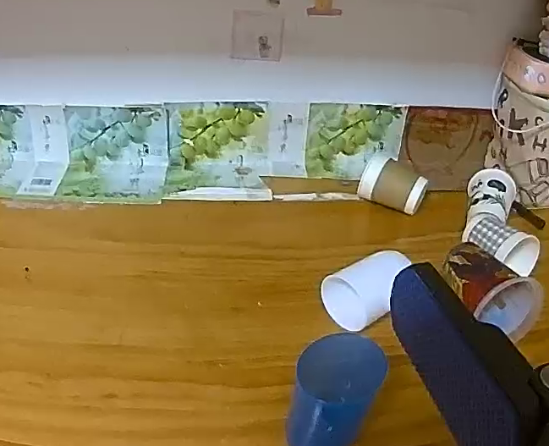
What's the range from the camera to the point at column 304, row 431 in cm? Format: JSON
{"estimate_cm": 37.7}
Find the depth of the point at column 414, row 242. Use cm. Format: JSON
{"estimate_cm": 66.8}
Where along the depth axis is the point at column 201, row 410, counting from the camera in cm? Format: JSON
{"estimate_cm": 44.1}
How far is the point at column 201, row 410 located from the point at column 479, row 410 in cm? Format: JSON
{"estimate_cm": 39.1}
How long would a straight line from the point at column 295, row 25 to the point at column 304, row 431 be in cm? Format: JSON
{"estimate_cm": 53.0}
